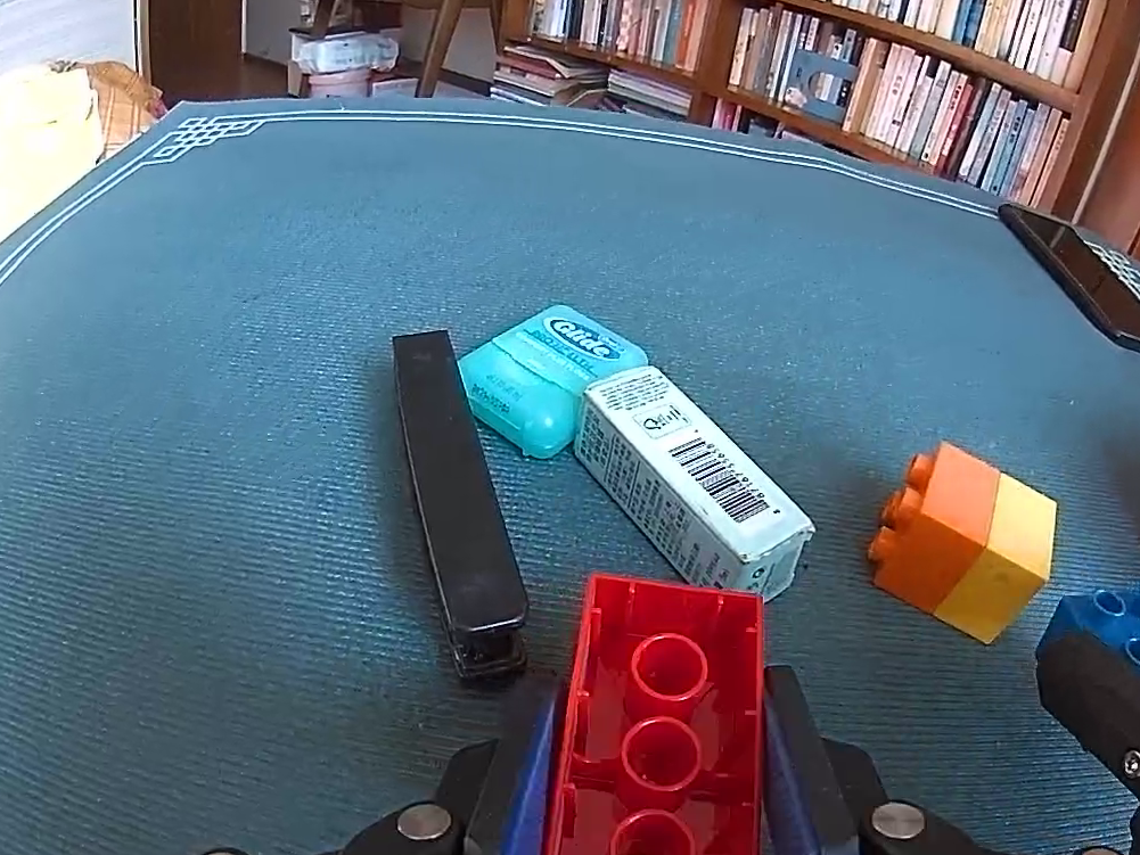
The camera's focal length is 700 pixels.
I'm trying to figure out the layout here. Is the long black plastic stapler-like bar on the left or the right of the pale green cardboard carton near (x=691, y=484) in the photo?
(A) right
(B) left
B
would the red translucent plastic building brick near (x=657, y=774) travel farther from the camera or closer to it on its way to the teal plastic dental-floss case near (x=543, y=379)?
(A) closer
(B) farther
B
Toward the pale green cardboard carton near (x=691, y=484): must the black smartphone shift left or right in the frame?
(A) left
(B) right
A
